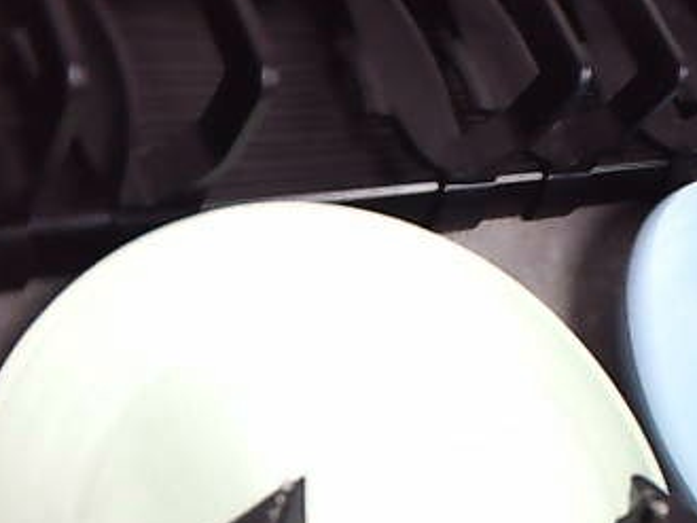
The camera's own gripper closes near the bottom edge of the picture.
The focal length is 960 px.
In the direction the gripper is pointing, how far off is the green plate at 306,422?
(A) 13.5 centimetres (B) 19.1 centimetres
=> A
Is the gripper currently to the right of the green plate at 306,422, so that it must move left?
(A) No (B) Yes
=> B
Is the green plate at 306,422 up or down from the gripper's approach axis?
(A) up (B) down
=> B
